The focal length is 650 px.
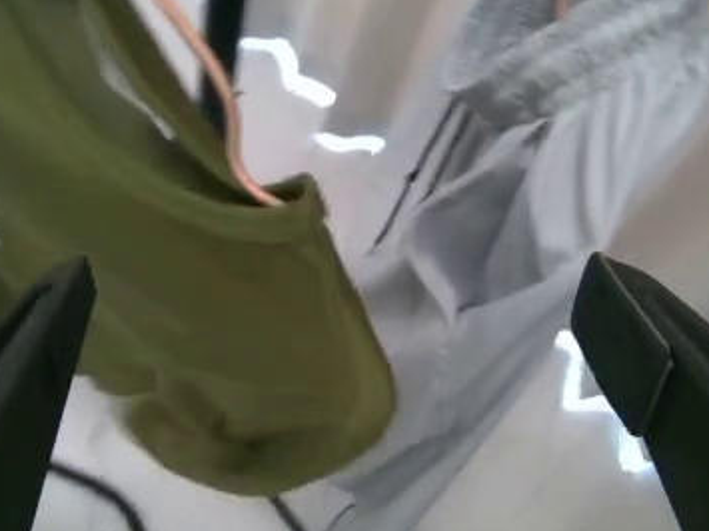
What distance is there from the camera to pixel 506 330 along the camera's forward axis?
33.5 centimetres

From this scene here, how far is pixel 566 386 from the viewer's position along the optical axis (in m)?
1.403

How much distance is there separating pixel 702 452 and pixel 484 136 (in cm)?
34.4

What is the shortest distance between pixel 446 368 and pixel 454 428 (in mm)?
58

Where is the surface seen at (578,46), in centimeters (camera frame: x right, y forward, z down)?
(10.3, 31.4, -10.1)

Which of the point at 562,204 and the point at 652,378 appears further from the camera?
the point at 562,204

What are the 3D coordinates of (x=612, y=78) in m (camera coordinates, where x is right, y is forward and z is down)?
(0.113, 0.302, -0.083)

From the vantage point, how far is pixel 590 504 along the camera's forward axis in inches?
50.10

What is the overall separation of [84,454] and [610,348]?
1.100 m

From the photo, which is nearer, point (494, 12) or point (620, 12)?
point (620, 12)

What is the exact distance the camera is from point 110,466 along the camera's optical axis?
1.051 m

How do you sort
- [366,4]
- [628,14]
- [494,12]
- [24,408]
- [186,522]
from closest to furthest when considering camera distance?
1. [24,408]
2. [628,14]
3. [494,12]
4. [186,522]
5. [366,4]

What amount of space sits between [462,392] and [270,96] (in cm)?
136.3

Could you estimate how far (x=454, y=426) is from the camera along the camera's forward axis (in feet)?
1.332

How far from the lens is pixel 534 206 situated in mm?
329

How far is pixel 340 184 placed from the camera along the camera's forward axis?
1522mm

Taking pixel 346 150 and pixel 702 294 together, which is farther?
pixel 346 150

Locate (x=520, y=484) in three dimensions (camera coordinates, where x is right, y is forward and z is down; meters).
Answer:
(0.314, 1.253, 0.419)

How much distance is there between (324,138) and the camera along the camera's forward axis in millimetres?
1589

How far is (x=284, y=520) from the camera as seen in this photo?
108.8cm

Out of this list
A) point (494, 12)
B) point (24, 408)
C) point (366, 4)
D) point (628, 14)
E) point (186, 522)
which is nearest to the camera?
point (24, 408)

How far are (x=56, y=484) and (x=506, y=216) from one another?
0.956 meters

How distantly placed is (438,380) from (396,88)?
1.197 m
